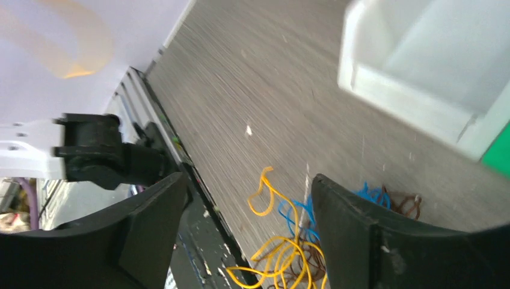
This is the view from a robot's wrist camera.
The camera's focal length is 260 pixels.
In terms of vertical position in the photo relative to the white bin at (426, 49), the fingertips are further down.
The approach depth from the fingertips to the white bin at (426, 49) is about 12.7 cm.
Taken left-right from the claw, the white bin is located 15.5 cm to the right.
